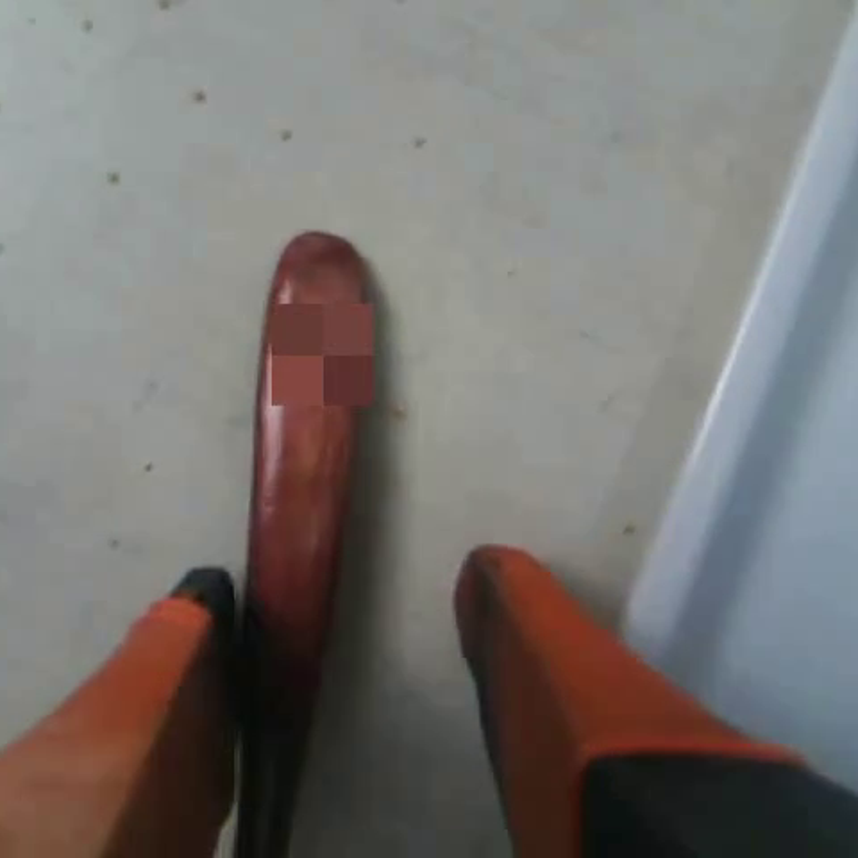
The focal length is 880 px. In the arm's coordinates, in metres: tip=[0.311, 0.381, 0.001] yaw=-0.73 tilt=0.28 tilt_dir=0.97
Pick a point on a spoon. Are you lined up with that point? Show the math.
Spoon: pixel (310, 456)
Going straight down, the gripper lands at: (359, 624)
Error right in the image ≈ -0.006 m
Error up in the image ≈ 0.027 m
Image right, in the arm's axes = (cos(yaw), sin(yaw)) = (cos(-0.73), sin(-0.73)) = (0.745, -0.667)
Image up, in the arm's axes = (-sin(yaw), cos(yaw)) = (0.667, 0.745)
Move = error right × image right + error up × image up = -0.006 × (0.745, -0.667) + 0.027 × (0.667, 0.745) = (0.014, 0.024) m
Target = tip + move = (0.311, 0.381) + (0.014, 0.024) = (0.325, 0.405) m
Distance to move = √(0.014² + 0.024²) = 0.028 m
Lined up (within 0.02 m)? 0.028 ≥ 0.02, so no
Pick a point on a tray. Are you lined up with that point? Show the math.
Tray: pixel (789, 403)
Going straight down, the gripper lands at: (359, 624)
Error right in the image ≈ 0.057 m
Error up in the image ≈ 0.034 m
Image right, in the arm's axes = (cos(yaw), sin(yaw)) = (cos(-0.73), sin(-0.73)) = (0.745, -0.667)
Image up, in the arm's axes = (-sin(yaw), cos(yaw)) = (0.667, 0.745)
Move = error right × image right + error up × image up = 0.057 × (0.745, -0.667) + 0.034 × (0.667, 0.745) = (0.065, -0.013) m
Target = tip + move = (0.311, 0.381) + (0.065, -0.013) = (0.376, 0.368) m
Distance to move = √(0.065² + (-0.013)²) = 0.066 m
Lined up (within 0.02 m)? 0.066 ≥ 0.02, so no
